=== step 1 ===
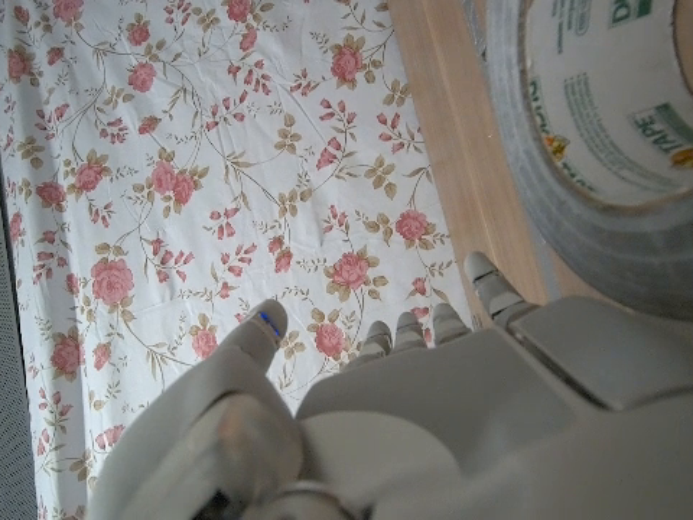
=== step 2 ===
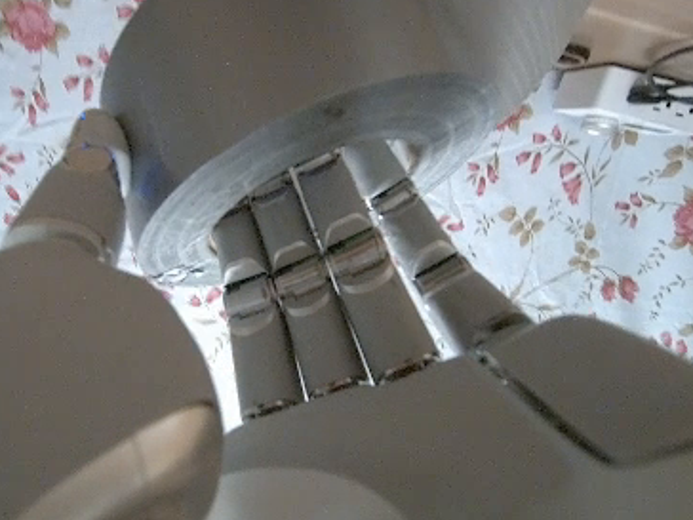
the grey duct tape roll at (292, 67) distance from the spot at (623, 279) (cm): 65.1
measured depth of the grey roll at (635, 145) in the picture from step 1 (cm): 10.8
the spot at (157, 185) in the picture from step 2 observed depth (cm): 9.5
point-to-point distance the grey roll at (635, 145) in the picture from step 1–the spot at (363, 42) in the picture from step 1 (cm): 53.9
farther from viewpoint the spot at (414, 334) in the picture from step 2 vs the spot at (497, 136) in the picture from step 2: spot at (497, 136) in the picture from step 2
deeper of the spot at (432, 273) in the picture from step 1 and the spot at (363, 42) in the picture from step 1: spot at (363, 42) in the picture from step 1
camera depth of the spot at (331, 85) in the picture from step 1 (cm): 54.2
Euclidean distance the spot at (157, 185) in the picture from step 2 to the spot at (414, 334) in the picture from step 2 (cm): 6.7
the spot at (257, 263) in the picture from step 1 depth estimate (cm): 51.0
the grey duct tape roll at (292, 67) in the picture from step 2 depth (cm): 8.9
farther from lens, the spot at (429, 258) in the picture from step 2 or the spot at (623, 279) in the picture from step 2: spot at (623, 279) in the picture from step 2
